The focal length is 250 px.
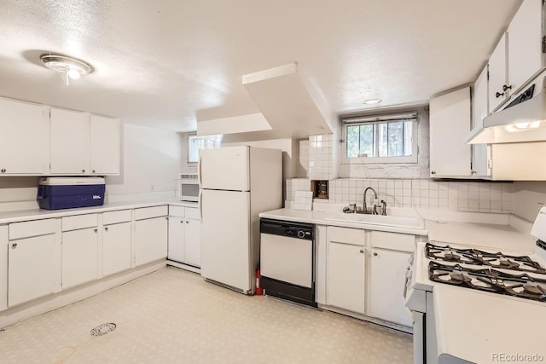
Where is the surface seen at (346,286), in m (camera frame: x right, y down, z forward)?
(0.69, 0.97, 2.34)

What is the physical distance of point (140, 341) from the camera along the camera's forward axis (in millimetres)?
2041

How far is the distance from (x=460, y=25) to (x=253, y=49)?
1.19 metres

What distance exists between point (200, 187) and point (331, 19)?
2.39 metres

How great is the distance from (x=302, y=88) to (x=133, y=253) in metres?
2.91

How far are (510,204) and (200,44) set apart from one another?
112 inches

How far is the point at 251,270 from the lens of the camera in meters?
2.82

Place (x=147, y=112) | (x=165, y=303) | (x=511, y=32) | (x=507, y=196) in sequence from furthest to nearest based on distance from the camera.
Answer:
1. (x=147, y=112)
2. (x=165, y=303)
3. (x=507, y=196)
4. (x=511, y=32)

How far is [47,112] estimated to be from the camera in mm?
2789

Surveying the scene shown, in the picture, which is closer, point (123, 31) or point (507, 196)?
point (123, 31)

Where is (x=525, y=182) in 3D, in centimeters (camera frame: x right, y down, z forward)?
(194, 1, 194)

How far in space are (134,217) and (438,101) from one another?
144 inches

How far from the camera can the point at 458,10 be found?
1238 millimetres

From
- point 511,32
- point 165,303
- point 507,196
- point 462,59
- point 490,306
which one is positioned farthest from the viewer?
point 165,303

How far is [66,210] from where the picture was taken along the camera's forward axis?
283 centimetres

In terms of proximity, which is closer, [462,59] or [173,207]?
[462,59]

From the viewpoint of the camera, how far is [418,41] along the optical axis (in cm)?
152

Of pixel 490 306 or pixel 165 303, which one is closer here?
pixel 490 306

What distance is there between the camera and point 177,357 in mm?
1857

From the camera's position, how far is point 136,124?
394 centimetres

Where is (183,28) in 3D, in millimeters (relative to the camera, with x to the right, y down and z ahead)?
(-507, -873, 1428)

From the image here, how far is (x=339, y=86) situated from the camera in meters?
2.27

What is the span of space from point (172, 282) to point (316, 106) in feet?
8.91
